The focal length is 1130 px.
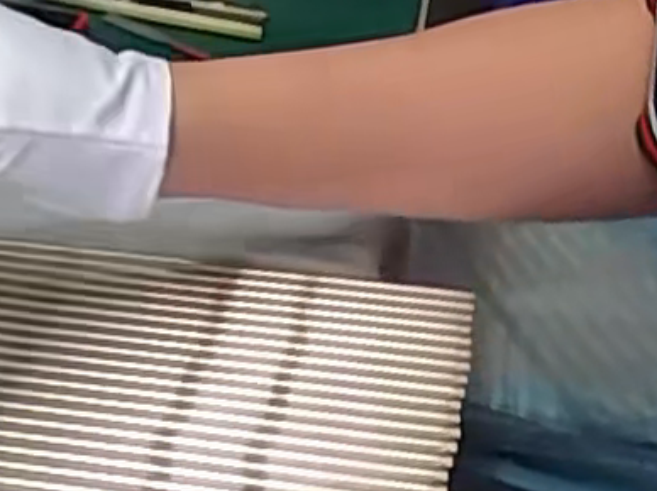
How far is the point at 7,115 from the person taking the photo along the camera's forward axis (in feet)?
1.029

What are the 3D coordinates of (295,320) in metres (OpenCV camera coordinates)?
(-0.012, 0.027, 0.403)

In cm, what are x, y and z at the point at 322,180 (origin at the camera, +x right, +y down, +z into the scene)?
(-0.2, -2.2, 39.0)

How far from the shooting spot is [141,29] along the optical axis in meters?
0.554

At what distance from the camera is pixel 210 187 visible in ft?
1.258

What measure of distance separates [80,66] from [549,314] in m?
0.523

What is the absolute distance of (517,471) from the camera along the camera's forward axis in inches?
31.42

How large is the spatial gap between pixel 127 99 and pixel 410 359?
13.3cm

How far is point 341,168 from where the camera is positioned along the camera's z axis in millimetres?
388

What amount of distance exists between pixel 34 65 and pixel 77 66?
0.044ft

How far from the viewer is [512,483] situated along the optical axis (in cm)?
80.8

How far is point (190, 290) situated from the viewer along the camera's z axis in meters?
0.414

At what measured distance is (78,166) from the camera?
330 millimetres

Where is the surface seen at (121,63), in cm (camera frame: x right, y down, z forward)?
(-6.3, -5.6, 34.3)

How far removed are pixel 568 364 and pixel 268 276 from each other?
38.3 cm

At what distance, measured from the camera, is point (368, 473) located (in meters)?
0.352
